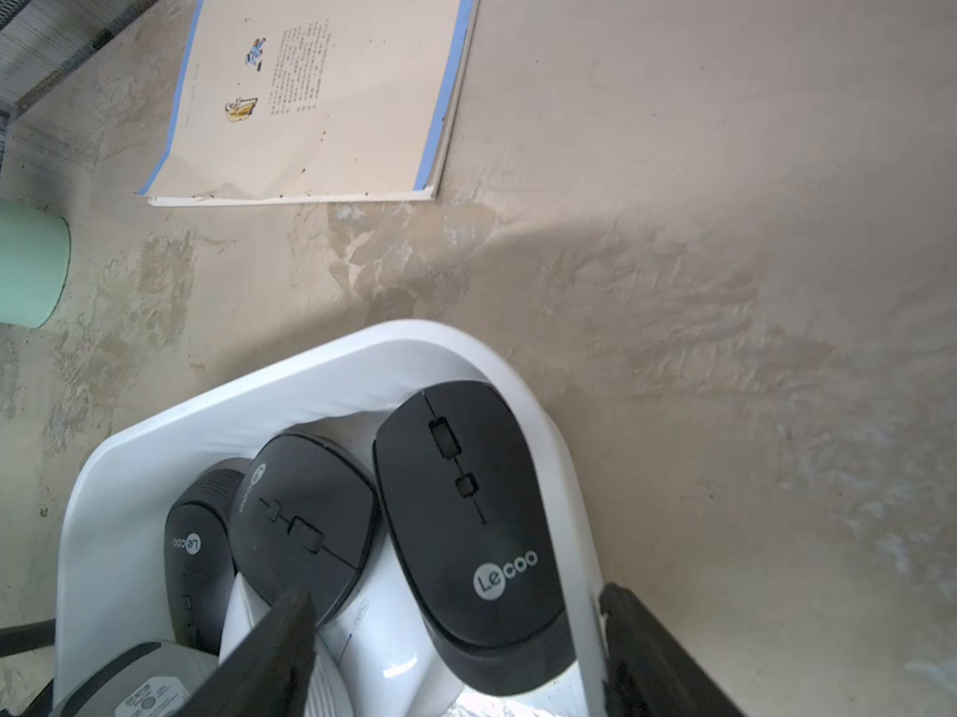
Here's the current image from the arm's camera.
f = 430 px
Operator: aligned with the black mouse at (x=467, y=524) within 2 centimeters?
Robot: yes
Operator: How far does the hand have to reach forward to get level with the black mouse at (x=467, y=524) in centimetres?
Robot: 3.6 centimeters
